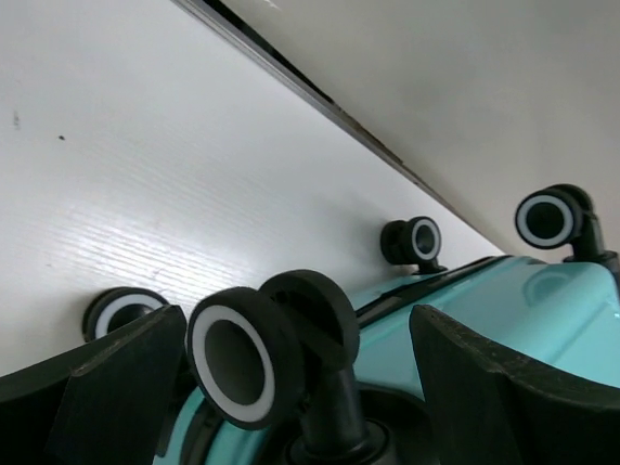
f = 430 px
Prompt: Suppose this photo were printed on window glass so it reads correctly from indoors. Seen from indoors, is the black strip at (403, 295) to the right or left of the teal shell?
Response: Left.

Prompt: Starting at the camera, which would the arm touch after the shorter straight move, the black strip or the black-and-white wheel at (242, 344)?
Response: The black-and-white wheel.

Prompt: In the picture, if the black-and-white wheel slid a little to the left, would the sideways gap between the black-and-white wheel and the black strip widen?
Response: Yes.

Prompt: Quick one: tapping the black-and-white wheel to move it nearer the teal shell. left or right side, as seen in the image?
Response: Left.

